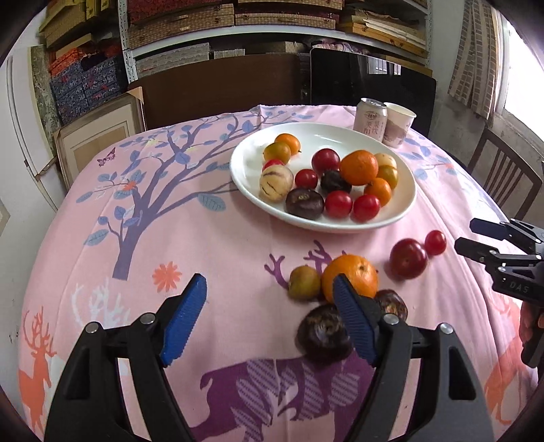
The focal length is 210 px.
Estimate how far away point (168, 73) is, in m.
0.74
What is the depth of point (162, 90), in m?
0.79
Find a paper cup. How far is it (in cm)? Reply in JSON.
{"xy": [398, 124], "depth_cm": 32.0}
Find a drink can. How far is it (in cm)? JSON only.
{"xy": [370, 116], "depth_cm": 31.5}
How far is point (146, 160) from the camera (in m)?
0.34
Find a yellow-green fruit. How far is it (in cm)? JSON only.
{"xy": [303, 283], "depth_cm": 15.7}
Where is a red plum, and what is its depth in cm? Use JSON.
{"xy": [408, 258], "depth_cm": 16.0}
